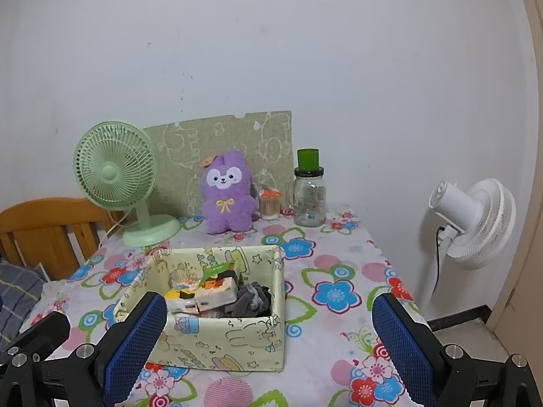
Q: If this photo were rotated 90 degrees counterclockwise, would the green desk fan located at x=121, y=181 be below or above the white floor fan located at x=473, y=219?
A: below
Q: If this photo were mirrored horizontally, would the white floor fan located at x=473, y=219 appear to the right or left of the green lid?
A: left
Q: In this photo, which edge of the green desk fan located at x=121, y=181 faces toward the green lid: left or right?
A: right
